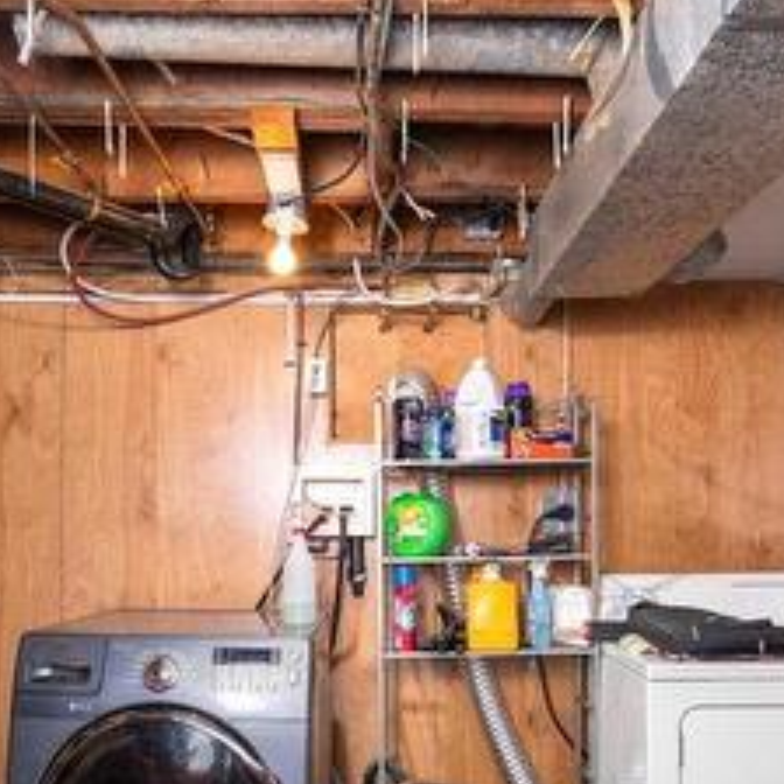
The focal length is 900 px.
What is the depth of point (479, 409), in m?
2.754
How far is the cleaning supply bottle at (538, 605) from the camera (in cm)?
269.5
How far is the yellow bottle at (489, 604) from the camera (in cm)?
263.9
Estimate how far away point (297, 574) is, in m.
2.707
